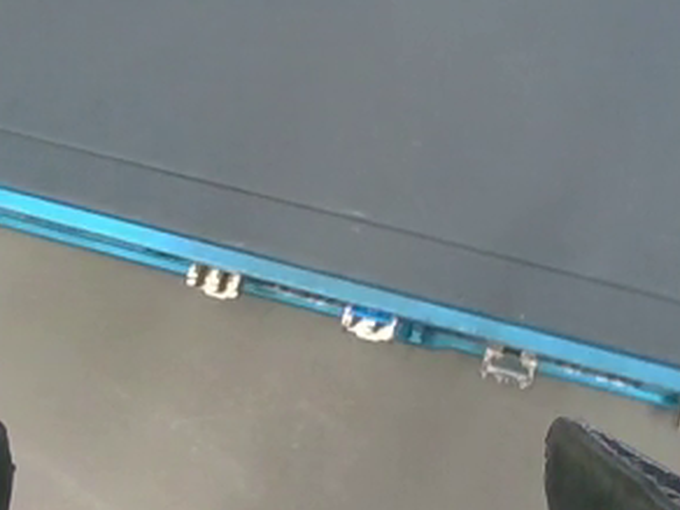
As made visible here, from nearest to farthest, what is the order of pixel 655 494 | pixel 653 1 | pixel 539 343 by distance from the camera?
pixel 655 494
pixel 539 343
pixel 653 1

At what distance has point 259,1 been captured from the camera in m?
0.252

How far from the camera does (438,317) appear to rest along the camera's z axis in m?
0.227

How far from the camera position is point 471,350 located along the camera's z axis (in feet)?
0.858

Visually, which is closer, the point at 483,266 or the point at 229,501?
the point at 483,266

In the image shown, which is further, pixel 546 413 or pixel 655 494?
pixel 546 413

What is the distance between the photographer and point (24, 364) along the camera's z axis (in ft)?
0.893

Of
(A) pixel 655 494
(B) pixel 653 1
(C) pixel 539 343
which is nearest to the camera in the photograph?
(A) pixel 655 494

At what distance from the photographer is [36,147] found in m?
0.244

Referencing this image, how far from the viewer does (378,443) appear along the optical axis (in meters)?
0.260

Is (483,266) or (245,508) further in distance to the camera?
(245,508)

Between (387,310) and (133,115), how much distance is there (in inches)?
3.39

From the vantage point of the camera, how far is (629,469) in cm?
11.8

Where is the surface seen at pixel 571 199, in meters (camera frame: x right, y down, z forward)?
(0.058, -0.014, 0.233)

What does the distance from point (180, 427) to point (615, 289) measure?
128mm

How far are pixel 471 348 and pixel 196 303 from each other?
0.271ft

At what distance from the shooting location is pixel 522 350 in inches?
9.67

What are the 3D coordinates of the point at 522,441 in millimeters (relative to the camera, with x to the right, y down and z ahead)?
(52, 53, 258)

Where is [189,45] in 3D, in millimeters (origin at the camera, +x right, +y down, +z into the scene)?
(-41, -57, 250)

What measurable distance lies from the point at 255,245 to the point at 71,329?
7.7 cm

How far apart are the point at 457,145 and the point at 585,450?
0.122 meters

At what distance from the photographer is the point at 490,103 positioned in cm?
24.1

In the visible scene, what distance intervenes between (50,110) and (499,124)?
0.120m
